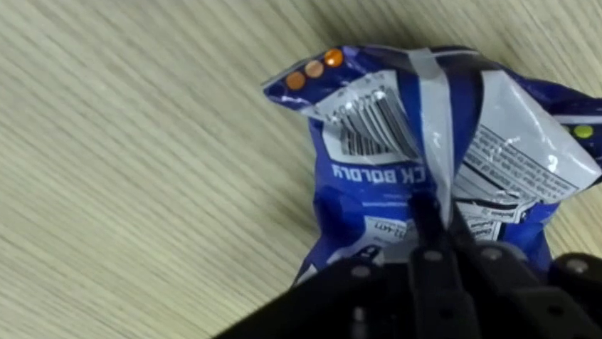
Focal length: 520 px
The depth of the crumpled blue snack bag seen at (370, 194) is 6.3 in.
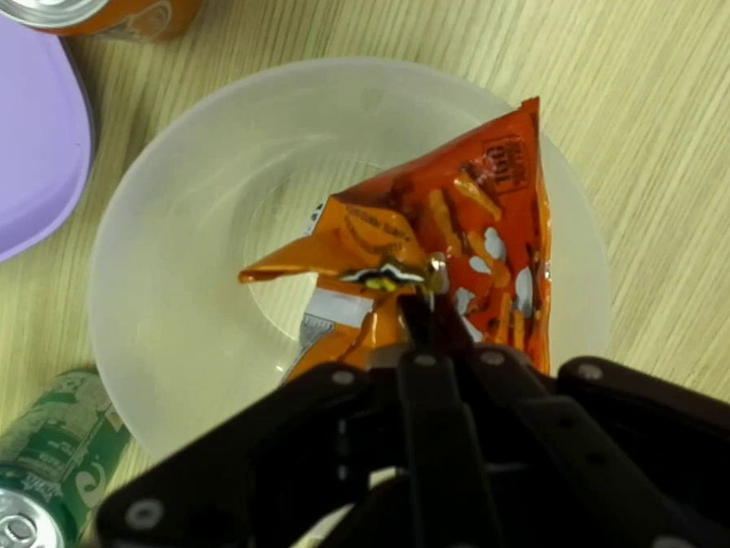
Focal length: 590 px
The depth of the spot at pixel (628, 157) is 11.8 in.
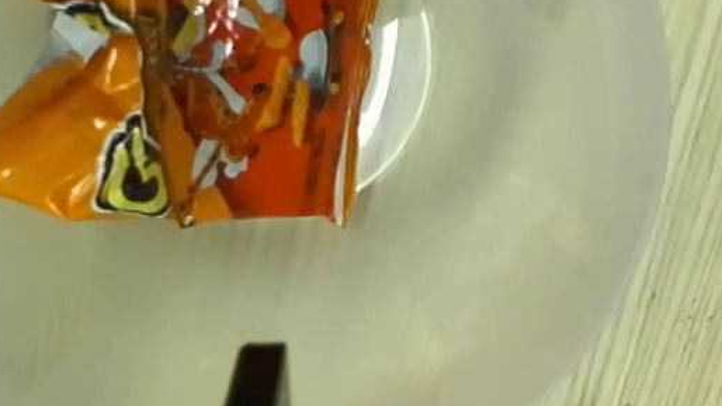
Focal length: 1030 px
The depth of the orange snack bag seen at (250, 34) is 10.3 in.
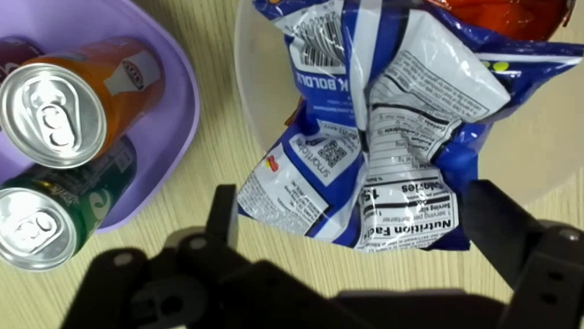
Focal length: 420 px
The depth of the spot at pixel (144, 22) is 11.2 in.
